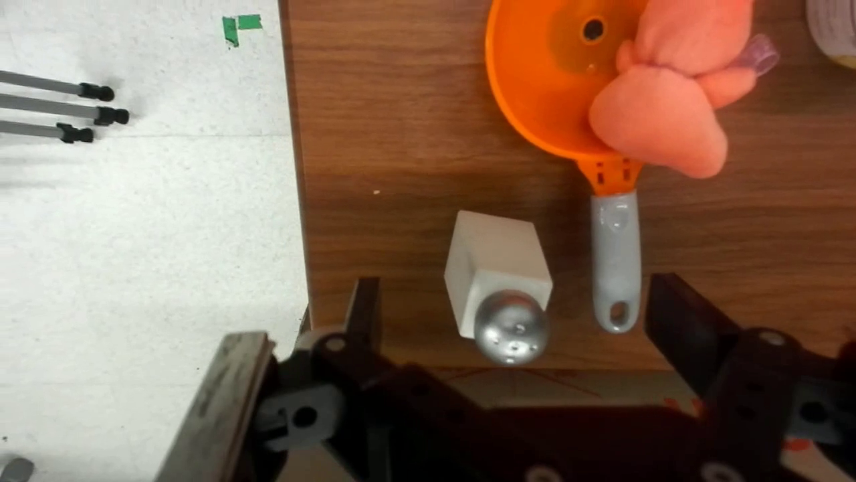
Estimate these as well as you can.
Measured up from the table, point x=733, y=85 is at 4.7 centimetres.
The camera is 22.0 centimetres above the table.
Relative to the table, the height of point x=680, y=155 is 4.9 centimetres.
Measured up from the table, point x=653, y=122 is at 4.9 centimetres.
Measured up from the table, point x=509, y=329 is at 7.9 centimetres.
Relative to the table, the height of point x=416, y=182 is 0.0 centimetres.
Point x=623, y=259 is 3.7 centimetres above the table.
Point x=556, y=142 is 2.7 centimetres above the table.
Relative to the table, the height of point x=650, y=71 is 4.3 centimetres.
